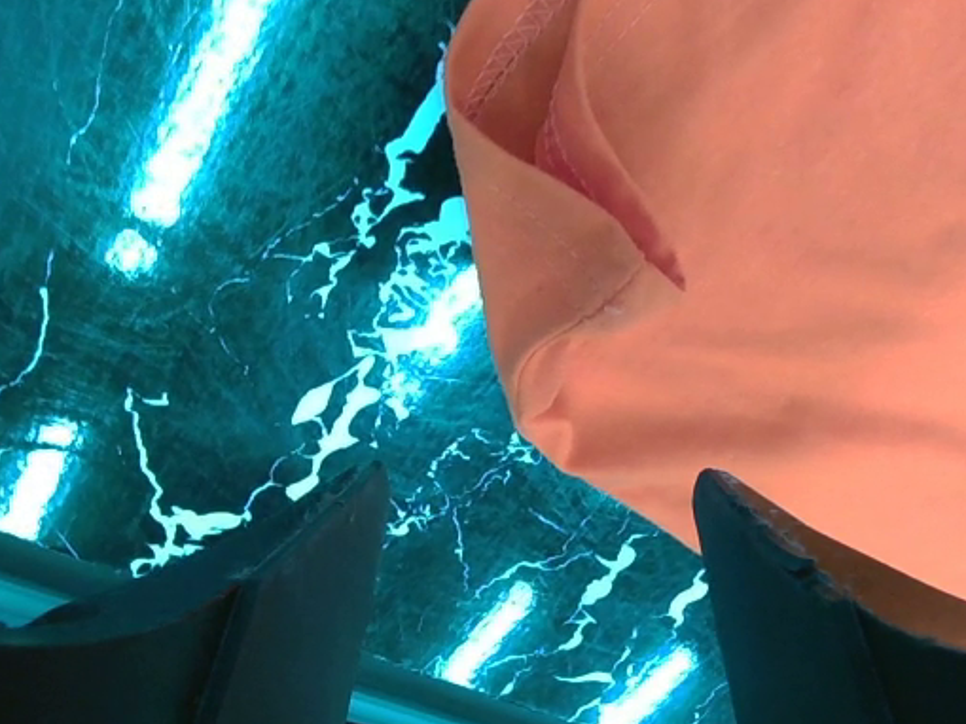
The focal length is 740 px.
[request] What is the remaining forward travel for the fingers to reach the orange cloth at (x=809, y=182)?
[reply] Approx. 7.9 cm
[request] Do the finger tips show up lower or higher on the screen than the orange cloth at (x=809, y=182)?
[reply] Lower
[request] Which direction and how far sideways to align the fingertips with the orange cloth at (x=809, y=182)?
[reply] 6.7 cm to the right
